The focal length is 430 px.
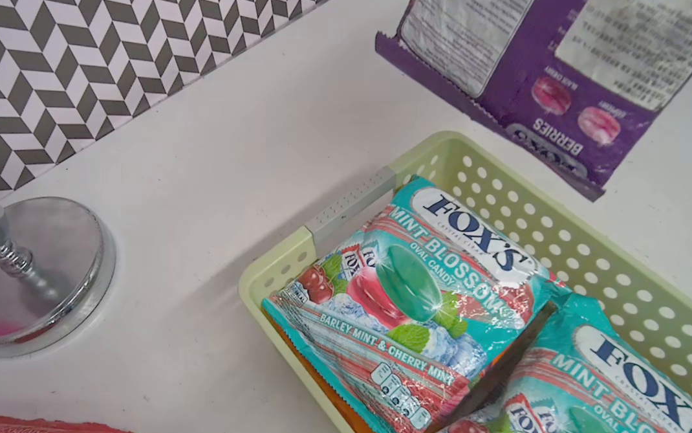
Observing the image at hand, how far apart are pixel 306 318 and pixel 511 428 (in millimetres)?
140

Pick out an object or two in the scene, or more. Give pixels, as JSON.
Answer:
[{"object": "orange bag", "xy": [331, 397]}]

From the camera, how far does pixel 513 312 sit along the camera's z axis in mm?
308

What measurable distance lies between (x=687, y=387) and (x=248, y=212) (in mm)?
362

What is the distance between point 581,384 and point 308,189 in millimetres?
278

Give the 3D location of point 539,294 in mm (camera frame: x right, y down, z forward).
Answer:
(132, 53, 317)

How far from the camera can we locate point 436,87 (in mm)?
270

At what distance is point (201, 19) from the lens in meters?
0.535

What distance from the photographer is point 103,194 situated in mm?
452

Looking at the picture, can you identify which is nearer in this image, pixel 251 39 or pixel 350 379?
pixel 350 379

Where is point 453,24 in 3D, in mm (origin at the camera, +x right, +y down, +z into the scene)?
(57, -96, 257)

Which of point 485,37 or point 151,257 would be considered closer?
point 485,37

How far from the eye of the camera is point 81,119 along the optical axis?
18.79 inches

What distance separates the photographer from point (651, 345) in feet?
1.032

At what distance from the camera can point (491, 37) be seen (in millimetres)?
252

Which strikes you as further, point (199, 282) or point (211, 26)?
point (211, 26)

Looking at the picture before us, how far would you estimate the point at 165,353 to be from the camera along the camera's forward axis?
1.138ft

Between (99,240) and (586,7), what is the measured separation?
1.291 ft
